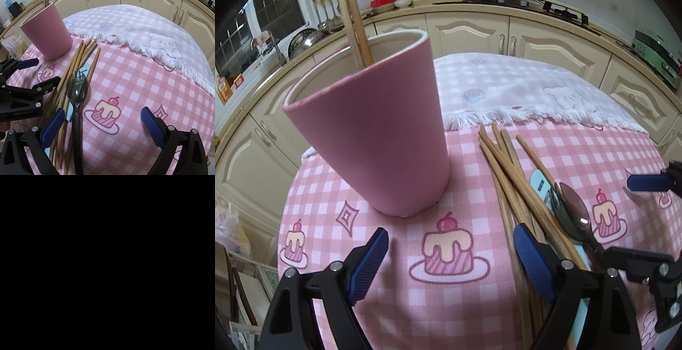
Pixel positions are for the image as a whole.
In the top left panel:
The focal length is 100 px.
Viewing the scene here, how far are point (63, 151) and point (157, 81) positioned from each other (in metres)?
0.184

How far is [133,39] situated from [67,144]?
223 millimetres

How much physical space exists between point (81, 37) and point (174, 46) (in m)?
0.211

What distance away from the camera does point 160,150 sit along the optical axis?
10.2 cm

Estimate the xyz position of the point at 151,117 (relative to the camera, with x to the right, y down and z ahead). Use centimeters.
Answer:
(4.6, 3.2, 9.0)

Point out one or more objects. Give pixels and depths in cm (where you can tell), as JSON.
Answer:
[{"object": "plastic bag", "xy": [12, 44]}, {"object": "paler fringed cloth", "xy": [133, 25], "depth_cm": 19.3}, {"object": "pink checked tablecloth", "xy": [133, 81], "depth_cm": 14.5}]

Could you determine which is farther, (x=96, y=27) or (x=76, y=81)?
(x=96, y=27)

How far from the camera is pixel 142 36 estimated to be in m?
0.176

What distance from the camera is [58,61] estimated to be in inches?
7.24

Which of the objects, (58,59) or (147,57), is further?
(58,59)

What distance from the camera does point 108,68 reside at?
0.160 meters

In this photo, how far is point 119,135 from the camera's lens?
0.120 m

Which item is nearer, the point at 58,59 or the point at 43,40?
the point at 43,40

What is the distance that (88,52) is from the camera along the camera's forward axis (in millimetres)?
177

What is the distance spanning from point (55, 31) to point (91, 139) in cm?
19.2

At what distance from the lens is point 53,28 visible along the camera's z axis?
132 millimetres

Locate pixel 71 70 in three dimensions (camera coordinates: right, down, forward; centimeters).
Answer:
(-6.3, -2.9, 16.1)

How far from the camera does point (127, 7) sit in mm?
231
